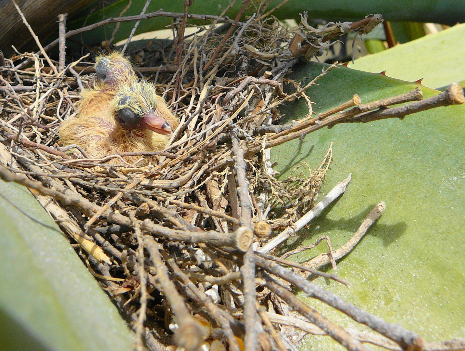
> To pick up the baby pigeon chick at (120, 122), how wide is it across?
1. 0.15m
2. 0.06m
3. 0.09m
2
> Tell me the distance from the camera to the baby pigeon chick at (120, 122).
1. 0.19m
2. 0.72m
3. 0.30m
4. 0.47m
3
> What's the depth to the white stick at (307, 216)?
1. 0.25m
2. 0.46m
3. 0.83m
1
